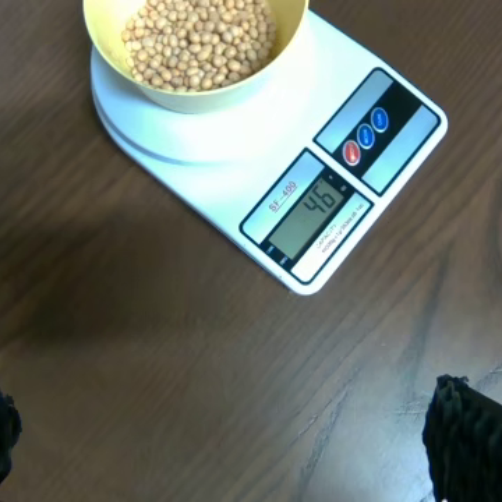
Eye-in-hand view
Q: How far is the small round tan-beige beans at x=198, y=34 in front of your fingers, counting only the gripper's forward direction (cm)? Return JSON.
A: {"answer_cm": 22.6}
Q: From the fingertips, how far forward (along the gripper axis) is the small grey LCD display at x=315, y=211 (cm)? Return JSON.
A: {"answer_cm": 18.9}
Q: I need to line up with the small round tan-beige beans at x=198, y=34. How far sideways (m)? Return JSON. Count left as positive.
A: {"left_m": 0.014}
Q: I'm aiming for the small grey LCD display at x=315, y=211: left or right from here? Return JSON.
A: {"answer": "right"}
